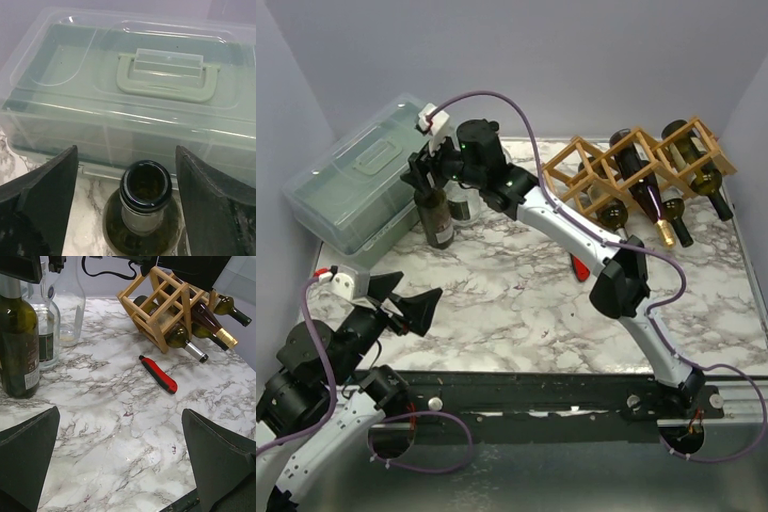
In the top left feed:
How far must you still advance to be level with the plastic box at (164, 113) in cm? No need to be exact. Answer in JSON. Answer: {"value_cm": 8}
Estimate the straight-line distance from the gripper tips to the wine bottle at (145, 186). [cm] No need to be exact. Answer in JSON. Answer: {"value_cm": 3}
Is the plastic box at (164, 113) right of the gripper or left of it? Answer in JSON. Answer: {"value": "right"}
